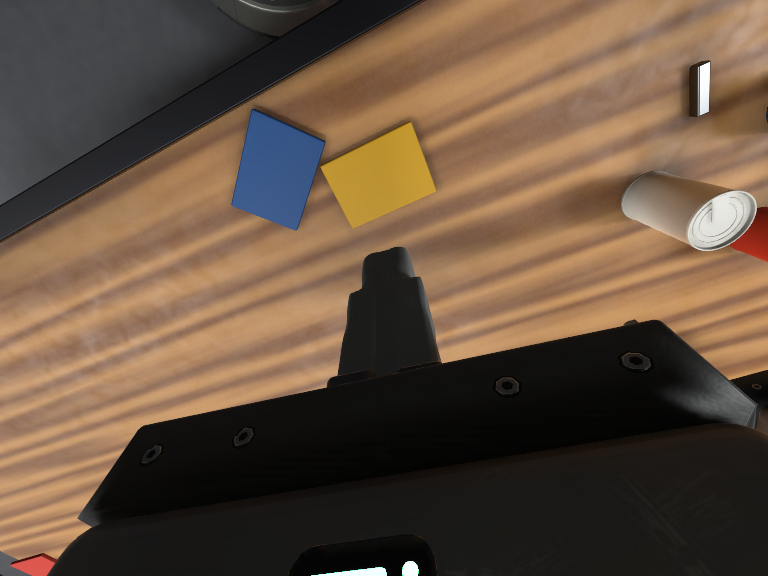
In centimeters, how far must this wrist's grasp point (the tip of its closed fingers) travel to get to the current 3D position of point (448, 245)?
28.5

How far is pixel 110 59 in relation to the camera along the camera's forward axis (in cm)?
102.6

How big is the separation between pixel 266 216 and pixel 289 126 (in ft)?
0.344

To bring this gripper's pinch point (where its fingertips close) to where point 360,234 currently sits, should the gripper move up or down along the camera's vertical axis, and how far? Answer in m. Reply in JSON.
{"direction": "up", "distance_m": 0.058}

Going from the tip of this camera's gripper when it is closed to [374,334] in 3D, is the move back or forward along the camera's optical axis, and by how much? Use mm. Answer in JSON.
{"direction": "back", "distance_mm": 54}

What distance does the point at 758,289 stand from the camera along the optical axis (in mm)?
457

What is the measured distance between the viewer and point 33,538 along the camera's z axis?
77.1 cm

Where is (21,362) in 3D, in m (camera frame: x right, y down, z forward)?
(-0.561, 0.115, 0.513)

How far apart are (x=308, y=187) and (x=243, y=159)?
0.074 metres

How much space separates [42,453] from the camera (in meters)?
0.620

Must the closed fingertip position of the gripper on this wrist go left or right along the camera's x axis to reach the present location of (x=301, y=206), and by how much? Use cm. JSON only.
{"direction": "left", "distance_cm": 10.0}

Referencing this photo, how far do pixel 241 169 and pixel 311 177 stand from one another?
0.254 ft

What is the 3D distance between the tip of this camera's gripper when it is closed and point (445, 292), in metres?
0.315

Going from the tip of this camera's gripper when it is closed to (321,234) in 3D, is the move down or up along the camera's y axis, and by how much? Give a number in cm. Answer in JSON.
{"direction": "up", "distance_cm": 5.8}

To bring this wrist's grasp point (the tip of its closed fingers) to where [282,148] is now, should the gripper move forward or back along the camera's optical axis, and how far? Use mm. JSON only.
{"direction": "forward", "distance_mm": 206}

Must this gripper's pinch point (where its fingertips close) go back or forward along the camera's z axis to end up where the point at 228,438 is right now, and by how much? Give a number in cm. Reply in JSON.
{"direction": "back", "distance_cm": 8.7}

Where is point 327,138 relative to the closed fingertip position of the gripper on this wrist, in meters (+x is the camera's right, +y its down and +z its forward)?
(-0.064, -0.154, 0.209)

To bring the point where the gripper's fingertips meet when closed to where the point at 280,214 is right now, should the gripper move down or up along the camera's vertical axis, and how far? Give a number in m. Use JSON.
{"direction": "up", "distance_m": 0.078}

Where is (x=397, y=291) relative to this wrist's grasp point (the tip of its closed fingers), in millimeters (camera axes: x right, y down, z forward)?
(2, 10, -38)

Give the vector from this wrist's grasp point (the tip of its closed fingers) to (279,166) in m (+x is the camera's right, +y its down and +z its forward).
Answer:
(-0.119, -0.126, 0.215)
